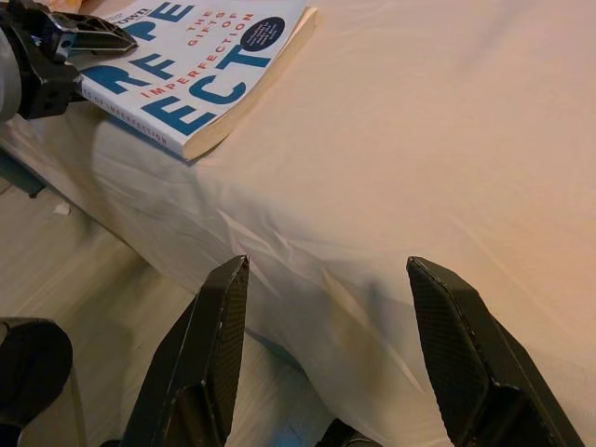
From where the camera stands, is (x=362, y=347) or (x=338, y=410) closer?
(x=362, y=347)

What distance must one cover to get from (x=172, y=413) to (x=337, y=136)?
168 mm

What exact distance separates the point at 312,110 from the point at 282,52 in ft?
0.193

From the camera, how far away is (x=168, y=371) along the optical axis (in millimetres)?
69

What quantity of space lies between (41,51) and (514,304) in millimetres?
266

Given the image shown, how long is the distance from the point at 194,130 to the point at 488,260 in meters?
0.159

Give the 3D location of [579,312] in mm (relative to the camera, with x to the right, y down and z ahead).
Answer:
(102, 34, 137)

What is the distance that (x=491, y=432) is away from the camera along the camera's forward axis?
72mm

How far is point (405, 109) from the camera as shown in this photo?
0.207 metres

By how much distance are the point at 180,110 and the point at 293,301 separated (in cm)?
12.8

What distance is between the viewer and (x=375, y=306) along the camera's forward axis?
0.168 metres

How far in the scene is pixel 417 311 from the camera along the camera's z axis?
105 millimetres

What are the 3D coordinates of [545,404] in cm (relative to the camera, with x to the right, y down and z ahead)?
(4.2, 3.2, 6.4)

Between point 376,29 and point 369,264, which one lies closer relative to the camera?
point 369,264

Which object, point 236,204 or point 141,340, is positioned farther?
point 141,340

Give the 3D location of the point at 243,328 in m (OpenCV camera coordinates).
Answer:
(-0.015, 0.029, 0.099)

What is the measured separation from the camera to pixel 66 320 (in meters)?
0.653

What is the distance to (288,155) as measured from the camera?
0.205 meters

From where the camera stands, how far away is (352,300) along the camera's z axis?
174 mm

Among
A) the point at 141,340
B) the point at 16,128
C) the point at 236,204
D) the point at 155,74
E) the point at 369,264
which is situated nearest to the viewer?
the point at 369,264

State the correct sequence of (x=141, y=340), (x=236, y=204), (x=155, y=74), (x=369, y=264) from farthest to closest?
(x=141, y=340) > (x=155, y=74) > (x=236, y=204) > (x=369, y=264)

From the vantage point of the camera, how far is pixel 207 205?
0.216 metres

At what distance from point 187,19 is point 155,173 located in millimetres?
148
